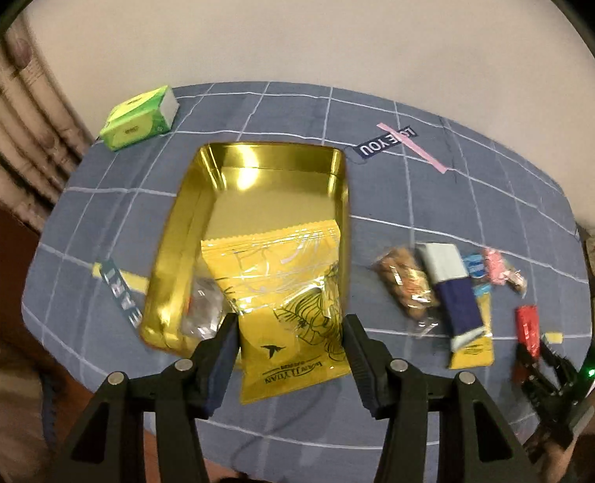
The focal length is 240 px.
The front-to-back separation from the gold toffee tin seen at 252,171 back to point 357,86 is 8.9 cm.
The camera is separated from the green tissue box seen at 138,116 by 29.9 cm.
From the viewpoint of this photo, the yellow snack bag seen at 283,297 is 11.0 cm away.
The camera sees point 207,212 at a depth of 27.6 cm.
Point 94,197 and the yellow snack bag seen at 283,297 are 40.2 cm apart.
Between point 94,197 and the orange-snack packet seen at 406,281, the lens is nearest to the orange-snack packet seen at 406,281.
